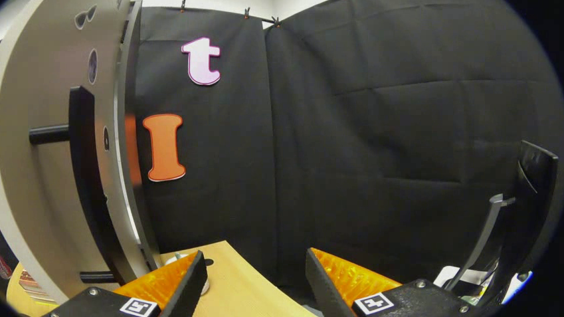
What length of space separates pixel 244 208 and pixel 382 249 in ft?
2.345

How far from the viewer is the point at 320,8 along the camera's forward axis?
2.619 ft

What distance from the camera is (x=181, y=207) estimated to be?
34.74 inches

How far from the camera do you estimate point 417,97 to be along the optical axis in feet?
1.885

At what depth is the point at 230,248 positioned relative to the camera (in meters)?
0.914

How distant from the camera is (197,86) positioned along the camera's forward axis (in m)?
0.885

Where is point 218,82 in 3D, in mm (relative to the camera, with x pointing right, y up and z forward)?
(-306, 427, 942)

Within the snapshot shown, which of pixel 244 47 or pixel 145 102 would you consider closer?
pixel 145 102

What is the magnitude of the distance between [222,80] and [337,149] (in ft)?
2.180

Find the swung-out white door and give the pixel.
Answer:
(25, 145)

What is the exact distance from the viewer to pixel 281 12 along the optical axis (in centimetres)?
152.4

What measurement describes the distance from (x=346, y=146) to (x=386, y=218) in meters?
0.364

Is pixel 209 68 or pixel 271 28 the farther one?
pixel 271 28

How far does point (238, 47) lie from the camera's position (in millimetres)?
988

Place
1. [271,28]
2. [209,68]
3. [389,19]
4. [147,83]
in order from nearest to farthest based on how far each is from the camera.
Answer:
[389,19]
[147,83]
[209,68]
[271,28]

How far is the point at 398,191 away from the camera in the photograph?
26.27 inches

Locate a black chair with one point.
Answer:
(530, 199)

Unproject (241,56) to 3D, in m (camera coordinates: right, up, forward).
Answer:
(-0.203, 0.631, 1.002)

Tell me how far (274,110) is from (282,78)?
0.682ft
